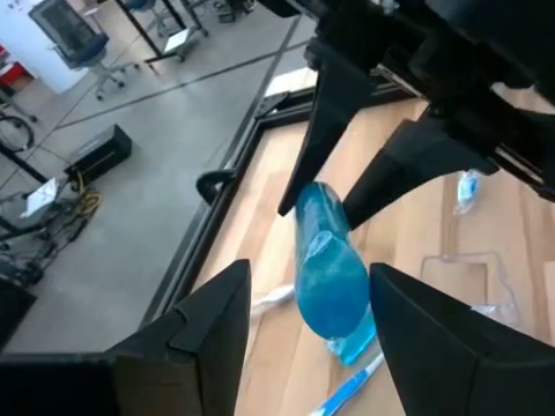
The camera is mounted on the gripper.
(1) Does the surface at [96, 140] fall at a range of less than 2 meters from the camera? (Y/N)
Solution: N
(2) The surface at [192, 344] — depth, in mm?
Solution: 61
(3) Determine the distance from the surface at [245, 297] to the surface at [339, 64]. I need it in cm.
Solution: 9.4
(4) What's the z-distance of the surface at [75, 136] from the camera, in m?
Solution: 4.047
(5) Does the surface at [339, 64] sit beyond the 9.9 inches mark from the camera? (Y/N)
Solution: N
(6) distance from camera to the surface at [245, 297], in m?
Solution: 0.094
